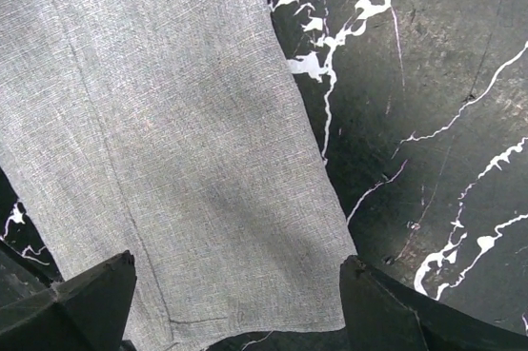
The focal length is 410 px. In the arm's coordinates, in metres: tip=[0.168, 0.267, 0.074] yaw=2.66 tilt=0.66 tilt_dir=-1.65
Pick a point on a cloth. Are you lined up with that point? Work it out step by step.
Cloth: at (127, 87)
Spot straight below the gripper: (266, 226)
Offset right in the image ≈ -0.070 m
Offset up in the image ≈ 0.063 m
Image right, in the arm's axes = (cos(yaw), sin(yaw)) = (cos(2.66), sin(2.66)) = (-0.886, 0.463)
Image up, in the arm's axes = (-sin(yaw), cos(yaw)) = (-0.463, -0.886)
Move = offset right × image right + offset up × image up = -0.070 × (-0.886, 0.463) + 0.063 × (-0.463, -0.886) = (0.033, -0.088) m
New position = tip + move = (0.168, 0.267) + (0.033, -0.088) = (0.201, 0.179) m
Distance to move = √(0.033² + (-0.088)²) = 0.094 m
Lined up (within 0.02 m)? 0.094 ≥ 0.02, so no
